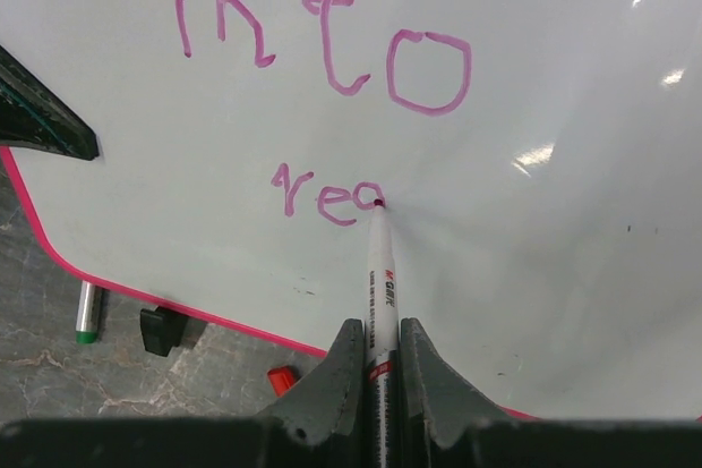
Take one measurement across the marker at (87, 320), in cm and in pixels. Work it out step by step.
Actual size ≈ 3.4 cm
Endpoints: (85, 342), (91, 283)
Size in the image = √((91 - 85)² + (342 - 283)²) = 59 px
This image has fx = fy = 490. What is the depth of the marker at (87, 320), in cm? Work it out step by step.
Depth = focal length · actual size / size in the image = 490 · 3.4 / 59 = 28.2 cm
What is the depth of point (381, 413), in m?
0.108
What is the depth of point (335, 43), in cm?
15.4
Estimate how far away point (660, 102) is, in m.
0.143
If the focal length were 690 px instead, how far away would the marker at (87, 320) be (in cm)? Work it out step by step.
Depth = focal length · actual size / size in the image = 690 · 3.4 / 59 = 39.8 cm
